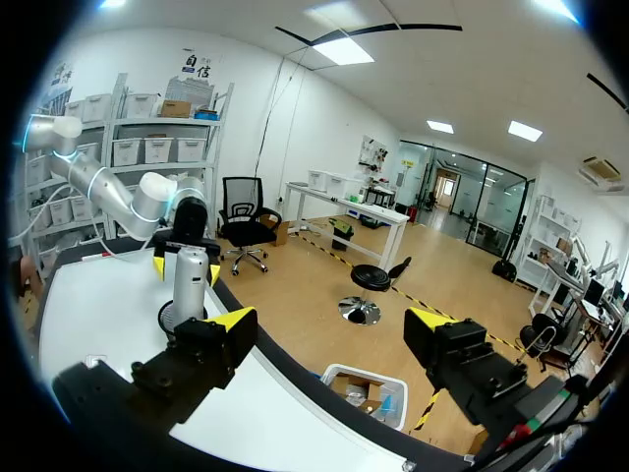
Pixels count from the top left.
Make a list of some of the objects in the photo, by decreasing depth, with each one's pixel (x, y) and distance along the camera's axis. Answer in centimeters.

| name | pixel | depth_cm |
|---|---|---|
| white storage box | [317, 179] | 241.6 |
| white storage box | [338, 186] | 225.6 |
| black office chair | [243, 201] | 196.9 |
| white table | [397, 220] | 186.8 |
| black office chair | [361, 311] | 167.9 |
| white storage box | [190, 149] | 151.5 |
| cardboard box | [170, 108] | 120.4 |
| cardboard box | [341, 384] | 73.0 |

